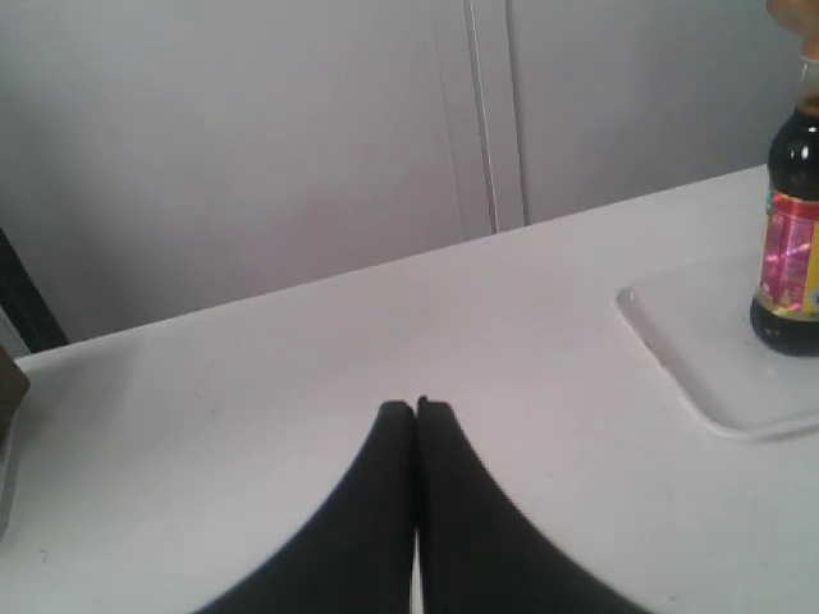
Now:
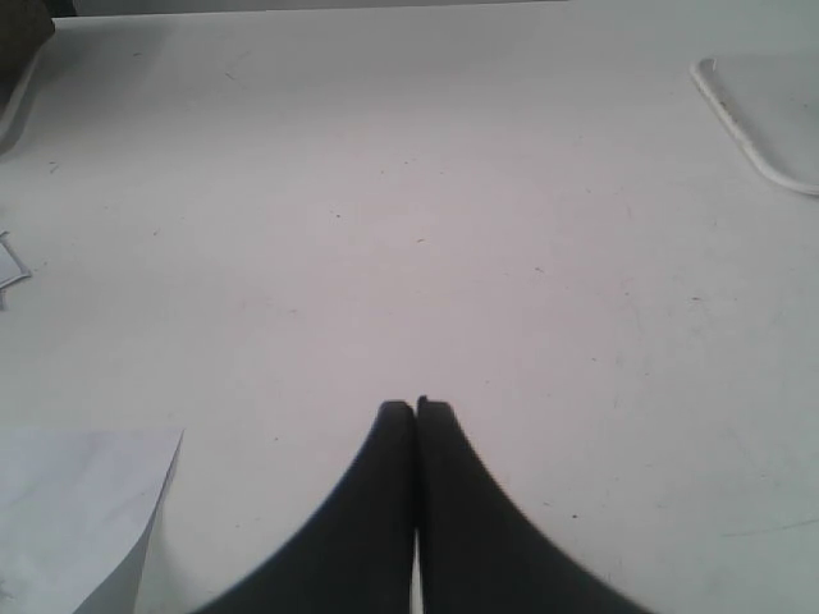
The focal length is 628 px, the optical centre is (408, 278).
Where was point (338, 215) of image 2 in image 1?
hidden
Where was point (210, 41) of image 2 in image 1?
[175, 357]
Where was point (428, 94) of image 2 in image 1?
[384, 380]
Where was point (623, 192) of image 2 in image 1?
[582, 471]
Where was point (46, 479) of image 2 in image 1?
out of view
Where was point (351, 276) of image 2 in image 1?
out of view
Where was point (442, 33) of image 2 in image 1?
[385, 302]
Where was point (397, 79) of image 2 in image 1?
[353, 368]
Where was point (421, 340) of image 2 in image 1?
out of view
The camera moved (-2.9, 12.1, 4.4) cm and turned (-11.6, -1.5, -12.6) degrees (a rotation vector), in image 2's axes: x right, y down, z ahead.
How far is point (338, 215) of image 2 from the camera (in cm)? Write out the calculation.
Same point in image 1: hidden, so can't triangulate
Estimated depth ≈ 38.7 cm
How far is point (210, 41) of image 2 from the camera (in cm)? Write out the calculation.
Same point in image 1: (175, 357)
Lens distortion: small
Without the rotation = (175, 357) rotated by (11.6, 1.5, 12.6) degrees = (195, 180)
Shift in y = 180 - 41 = 139 px
Pixels from centre = 180 - 278 = -98 px
Depth = (focal length * move down - pixels from centre * move ahead) / shift = (628 * 12.1 - (-98) * 4.4) / 139 = (7598.8 - (-431.2)) / 139 = 8030 / 139 = 57.8 cm
